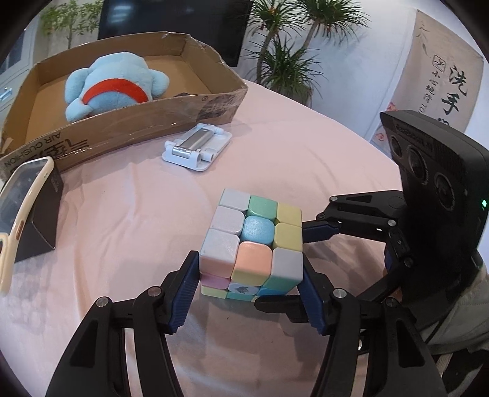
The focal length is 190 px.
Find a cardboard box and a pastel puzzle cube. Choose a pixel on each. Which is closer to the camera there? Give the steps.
Cardboard box: pixel (213, 103), depth ≈ 25.4 cm
Pastel puzzle cube: pixel (250, 255), depth ≈ 9.1 cm
Comparison: 9.1 < 25.4
Closer to the camera: pastel puzzle cube
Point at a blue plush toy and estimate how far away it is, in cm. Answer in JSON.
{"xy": [118, 80], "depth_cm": 16.0}
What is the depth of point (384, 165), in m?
0.42
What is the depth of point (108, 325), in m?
0.05
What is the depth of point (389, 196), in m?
0.12
